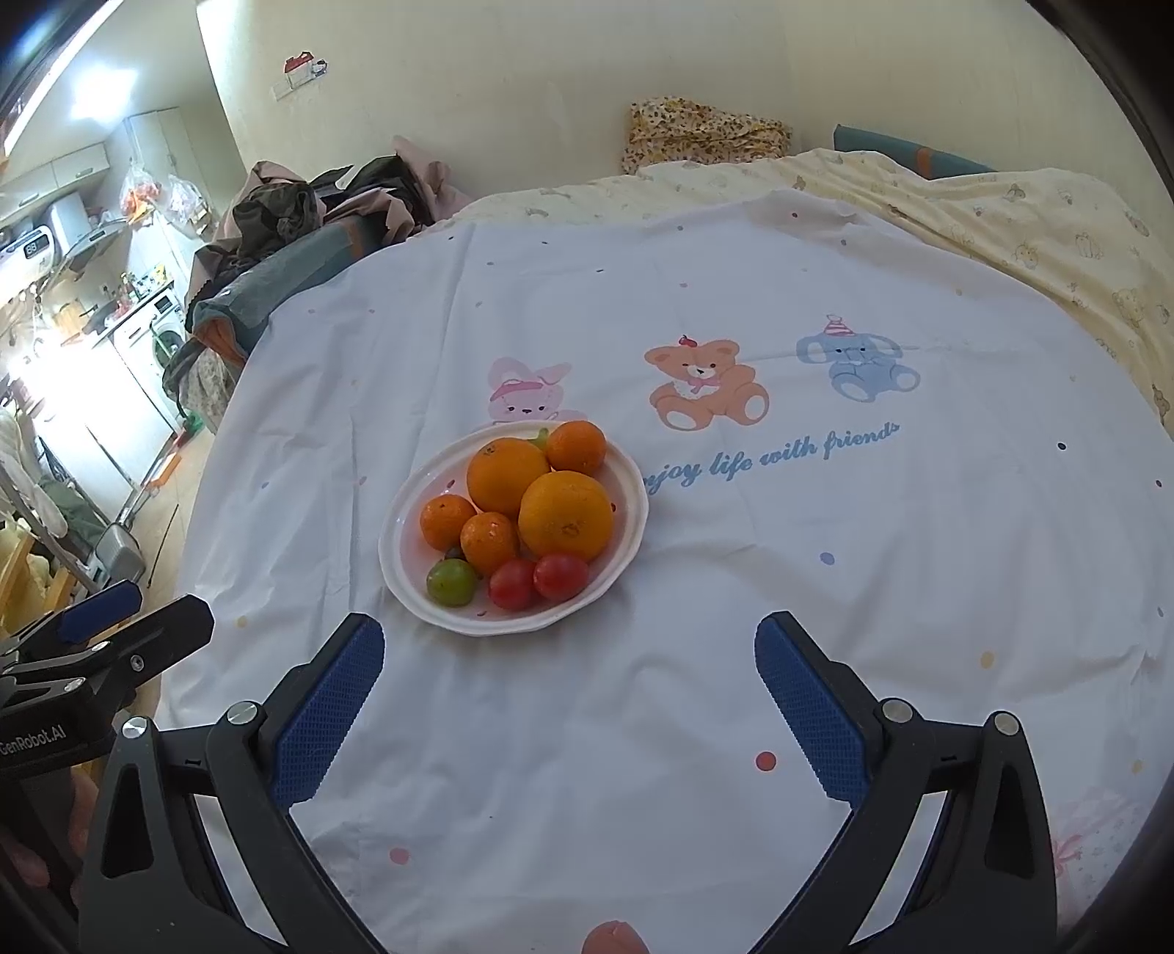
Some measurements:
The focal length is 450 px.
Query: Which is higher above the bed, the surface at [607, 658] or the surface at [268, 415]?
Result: The surface at [268, 415] is higher.
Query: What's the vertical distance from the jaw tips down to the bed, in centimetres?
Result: The tips are 13.2 centimetres up.
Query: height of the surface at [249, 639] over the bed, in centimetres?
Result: Its height is 2.9 centimetres.
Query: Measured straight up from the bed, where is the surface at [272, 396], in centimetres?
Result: Its height is 6.9 centimetres.
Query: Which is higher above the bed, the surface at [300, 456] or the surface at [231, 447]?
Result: It's the surface at [231, 447].
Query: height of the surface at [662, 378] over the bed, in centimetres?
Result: It's 0.0 centimetres up.
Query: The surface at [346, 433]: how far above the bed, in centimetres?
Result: It's 1.9 centimetres up.
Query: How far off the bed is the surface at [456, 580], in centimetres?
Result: Its height is 1.7 centimetres.
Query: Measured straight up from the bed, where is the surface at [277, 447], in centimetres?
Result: It's 3.4 centimetres up.
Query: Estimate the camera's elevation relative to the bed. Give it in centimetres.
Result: The camera is at 25.1 centimetres.
